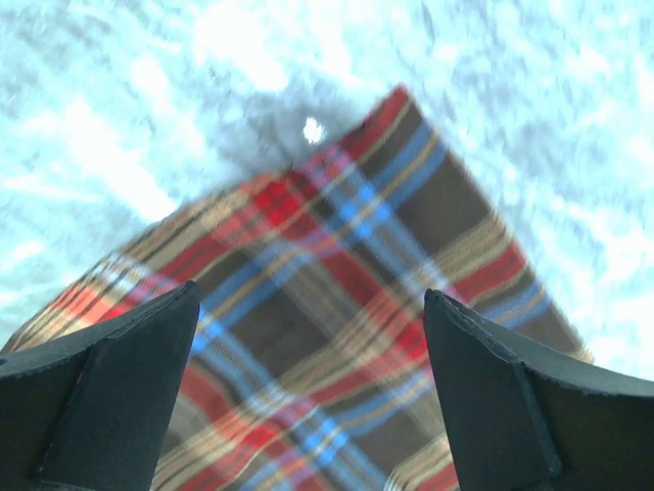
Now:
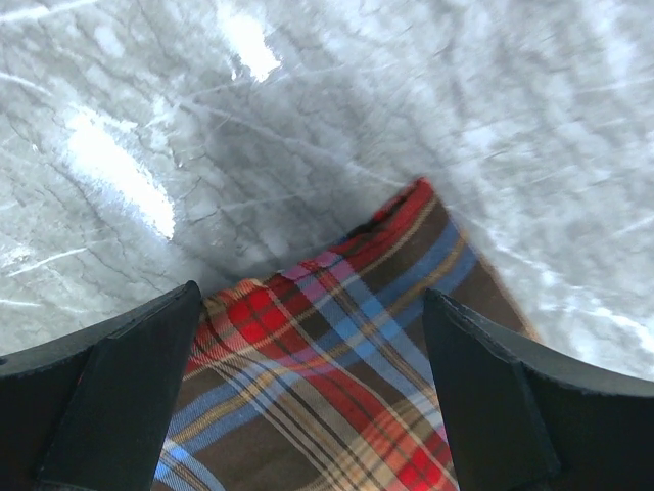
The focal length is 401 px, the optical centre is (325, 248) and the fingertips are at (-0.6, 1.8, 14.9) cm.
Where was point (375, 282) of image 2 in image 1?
[369, 170]
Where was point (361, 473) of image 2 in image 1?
[362, 341]
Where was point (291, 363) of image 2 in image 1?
[304, 244]
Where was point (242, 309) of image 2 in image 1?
[261, 200]
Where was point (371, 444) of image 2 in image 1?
[373, 316]
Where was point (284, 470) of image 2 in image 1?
[300, 338]
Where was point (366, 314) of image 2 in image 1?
[363, 198]
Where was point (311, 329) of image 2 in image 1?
[319, 214]
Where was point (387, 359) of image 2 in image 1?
[383, 240]
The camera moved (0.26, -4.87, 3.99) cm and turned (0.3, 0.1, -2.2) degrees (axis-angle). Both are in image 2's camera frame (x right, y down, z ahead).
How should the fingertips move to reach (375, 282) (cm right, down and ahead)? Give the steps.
In image 1: (369, 170)
Lens distortion: small
Corrected for the turn = (369, 170) rotated by (-0.3, -0.1, 2.2) degrees = (371, 174)
Shift in y = 174 - 282 = -108 px
Pixels from centre = 174 - 248 = -74 px
Depth = (focal length * move down - pixels from centre * move ahead) / shift = (401 * (-4.87) - (-74) * 3.99) / (-108) = (-1952.87 - (-295.26)) / (-108) = -1657.61 / (-108) = 15.3 cm
Right of the camera = (x - centre x) * depth / focal length = (375 - 325) * 15.3 / 401 = 1.9 cm
Down from the camera = (y - centre y) * depth / focal length = (282 - 248) * 15.3 / 401 = 1.3 cm
From the fingertips = (right, down, depth) - fingertips = (1.9, 1.3, 15.3) - (-0.6, 1.8, 14.9) = (2.5, -0.5, 0.4) cm
If I closed now, would that point be between the fingertips? maybe
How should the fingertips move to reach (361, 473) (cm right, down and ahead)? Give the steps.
In image 1: (362, 341)
Lens distortion: small
Corrected for the turn = (362, 341) rotated by (-0.3, -0.1, 2.2) degrees = (358, 345)
Shift in y = 345 - 473 = -128 px
Pixels from centre = 345 - 248 = 97 px
Depth = (focal length * move down - pixels from centre * move ahead) / shift = (401 * (-4.87) - 97 * 3.99) / (-128) = (-1952.87 - 387.03) / (-128) = -2339.9 / (-128) = 18.3 cm
Right of the camera = (x - centre x) * depth / focal length = (361 - 325) * 18.3 / 401 = 1.6 cm
Down from the camera = (y - centre y) * depth / focal length = (473 - 248) * 18.3 / 401 = 10.3 cm
From the fingertips = (right, down, depth) - fingertips = (1.6, 10.3, 18.3) - (-0.6, 1.8, 14.9) = (2.2, 8.5, 3.4) cm
If I closed now, would that point be between the fingertips? no
